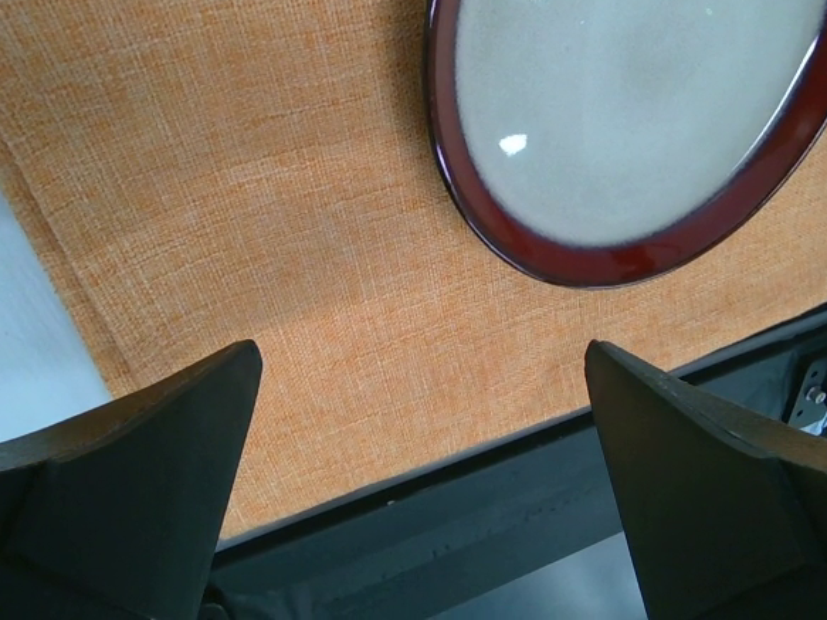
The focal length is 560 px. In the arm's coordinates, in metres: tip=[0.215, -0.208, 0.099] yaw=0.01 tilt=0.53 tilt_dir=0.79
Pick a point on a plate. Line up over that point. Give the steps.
Plate: at (629, 91)
Where the gripper would land: (344, 238)
Offset right in the picture ~ 0.115 m
Offset up in the picture ~ 0.048 m
Picture right, in the arm's axes = (cos(yaw), sin(yaw)) = (cos(0.01), sin(0.01)) = (1.000, 0.010)
Picture up, in the arm's axes = (-sin(yaw), cos(yaw)) = (-0.010, 1.000)
Move = offset right * picture right + offset up * picture up = 0.115 * (1.000, 0.010) + 0.048 * (-0.010, 1.000) = (0.115, 0.049) m
Goal = tip + move = (0.215, -0.208) + (0.115, 0.049) = (0.330, -0.159) m
Length of the move = sqrt(0.115**2 + 0.049**2) = 0.125 m
Already lined up (within 0.02 m)? 0.125 >= 0.02, so no
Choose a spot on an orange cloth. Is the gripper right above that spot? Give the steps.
Orange cloth: at (197, 124)
Where the gripper would land: (344, 238)
Offset right in the picture ~ -0.044 m
Offset up in the picture ~ 0.048 m
Picture right, in the arm's axes = (cos(yaw), sin(yaw)) = (cos(0.01), sin(0.01)) = (1.000, 0.010)
Picture up, in the arm's axes = (-sin(yaw), cos(yaw)) = (-0.010, 1.000)
Move = offset right * picture right + offset up * picture up = -0.044 * (1.000, 0.010) + 0.048 * (-0.010, 1.000) = (-0.044, 0.048) m
Goal = tip + move = (0.215, -0.208) + (-0.044, 0.048) = (0.171, -0.160) m
Length of the move = sqrt((-0.044)**2 + 0.048**2) = 0.065 m
Lined up (within 0.02 m)? 0.065 >= 0.02, so no
